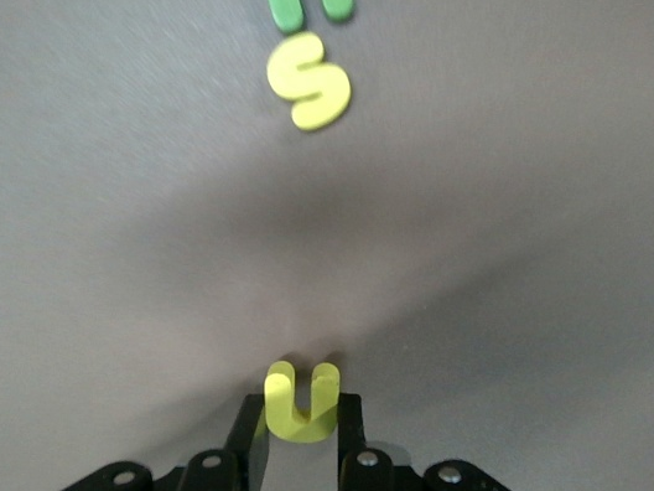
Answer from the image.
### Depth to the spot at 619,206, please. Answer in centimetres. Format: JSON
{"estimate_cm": 15.6}

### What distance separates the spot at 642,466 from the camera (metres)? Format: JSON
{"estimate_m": 0.180}

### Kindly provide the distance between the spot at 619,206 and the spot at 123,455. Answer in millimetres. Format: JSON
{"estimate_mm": 189}

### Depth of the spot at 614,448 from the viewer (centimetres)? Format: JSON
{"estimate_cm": 17.7}

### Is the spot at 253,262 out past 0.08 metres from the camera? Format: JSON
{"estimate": true}

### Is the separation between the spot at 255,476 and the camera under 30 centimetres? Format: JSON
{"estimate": true}

